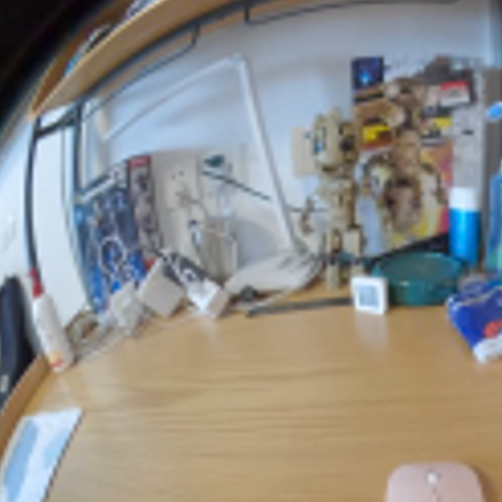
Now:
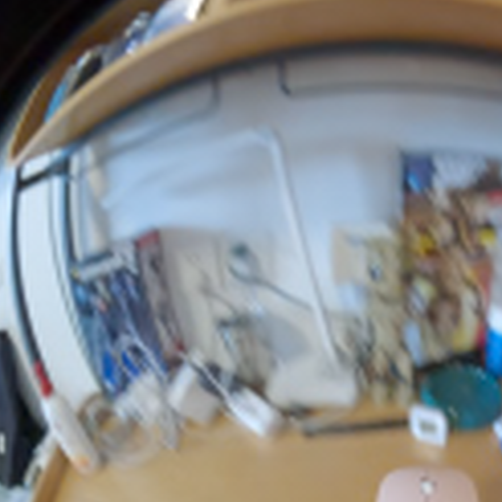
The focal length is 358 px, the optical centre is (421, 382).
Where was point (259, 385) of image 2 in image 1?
[222, 279]
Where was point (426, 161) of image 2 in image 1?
[377, 59]
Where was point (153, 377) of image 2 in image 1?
[131, 282]
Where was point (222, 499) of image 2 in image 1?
[156, 369]
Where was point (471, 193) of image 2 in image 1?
[421, 82]
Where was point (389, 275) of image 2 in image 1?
[330, 145]
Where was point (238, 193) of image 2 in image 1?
[216, 114]
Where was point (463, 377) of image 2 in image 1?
[420, 259]
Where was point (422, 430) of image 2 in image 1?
[362, 300]
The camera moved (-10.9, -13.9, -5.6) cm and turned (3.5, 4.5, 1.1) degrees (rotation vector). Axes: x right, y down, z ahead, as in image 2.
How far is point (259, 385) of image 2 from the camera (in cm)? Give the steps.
In image 1: (222, 279)
Lens distortion: too large to triangulate
Depth ≈ 55.6 cm
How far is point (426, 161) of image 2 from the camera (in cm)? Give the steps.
In image 1: (377, 59)
Lens distortion: too large to triangulate
Depth ≈ 41.9 cm
